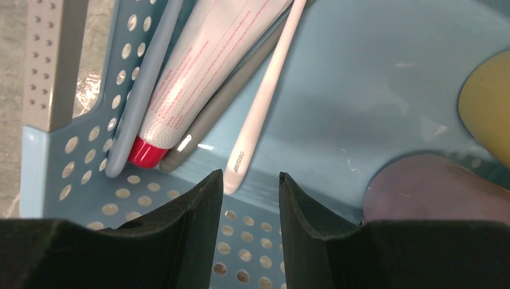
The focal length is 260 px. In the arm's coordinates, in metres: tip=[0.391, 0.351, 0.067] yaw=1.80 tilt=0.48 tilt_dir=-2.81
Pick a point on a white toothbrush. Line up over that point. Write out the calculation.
White toothbrush: at (243, 150)
Going straight down, the gripper lands at: (255, 145)
Gap right in the picture ≈ -0.009 m
Gap up in the picture ≈ -0.003 m
Picture right, in the arm's axes = (cos(yaw), sin(yaw)) = (cos(1.80), sin(1.80)) = (-0.227, 0.974)
Picture up, in the arm's axes = (-sin(yaw), cos(yaw)) = (-0.974, -0.227)
Move = gap right * picture right + gap up * picture up = -0.009 * (-0.227, 0.974) + (-0.003) * (-0.974, -0.227) = (0.005, -0.008) m
Target = tip + move = (0.391, 0.351) + (0.005, -0.008) = (0.396, 0.343) m
Length of the move = sqrt(0.005^2 + (-0.008)^2) = 0.009 m
Lined up before the move (within 0.02 m)? 0.009 < 0.02, so yes
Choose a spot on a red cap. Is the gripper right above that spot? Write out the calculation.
Red cap: at (145, 155)
Going straight down, the gripper lands at: (255, 145)
Gap right in the picture ≈ -0.069 m
Gap up in the picture ≈ 0.004 m
Picture right, in the arm's axes = (cos(yaw), sin(yaw)) = (cos(1.80), sin(1.80)) = (-0.227, 0.974)
Picture up, in the arm's axes = (-sin(yaw), cos(yaw)) = (-0.974, -0.227)
Move = gap right * picture right + gap up * picture up = -0.069 * (-0.227, 0.974) + 0.004 * (-0.974, -0.227) = (0.012, -0.068) m
Target = tip + move = (0.391, 0.351) + (0.012, -0.068) = (0.403, 0.283) m
Length of the move = sqrt(0.012^2 + (-0.068)^2) = 0.069 m
Lined up (within 0.02 m)? 0.069 >= 0.02, so no
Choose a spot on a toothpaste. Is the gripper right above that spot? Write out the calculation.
Toothpaste: at (227, 23)
Going straight down, the gripper lands at: (255, 145)
Gap right in the picture ≈ -0.015 m
Gap up in the picture ≈ 0.081 m
Picture right, in the arm's axes = (cos(yaw), sin(yaw)) = (cos(1.80), sin(1.80)) = (-0.227, 0.974)
Picture up, in the arm's axes = (-sin(yaw), cos(yaw)) = (-0.974, -0.227)
Move = gap right * picture right + gap up * picture up = -0.015 * (-0.227, 0.974) + 0.081 * (-0.974, -0.227) = (-0.075, -0.033) m
Target = tip + move = (0.391, 0.351) + (-0.075, -0.033) = (0.316, 0.318) m
Length of the move = sqrt((-0.075)^2 + (-0.033)^2) = 0.082 m
Lined up (within 0.02 m)? 0.082 >= 0.02, so no
